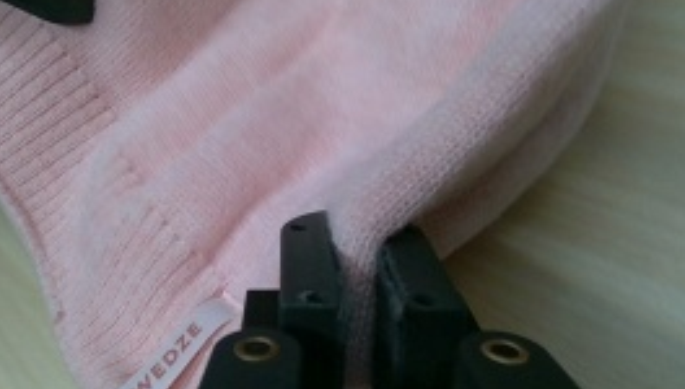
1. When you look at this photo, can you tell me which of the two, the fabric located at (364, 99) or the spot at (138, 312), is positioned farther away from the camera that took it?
the fabric located at (364, 99)
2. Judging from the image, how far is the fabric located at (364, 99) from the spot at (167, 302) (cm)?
about 7.6 cm
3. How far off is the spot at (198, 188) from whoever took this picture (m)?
about 0.154 m
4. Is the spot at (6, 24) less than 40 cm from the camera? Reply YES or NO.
YES
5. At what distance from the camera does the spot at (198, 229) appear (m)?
about 0.145 m
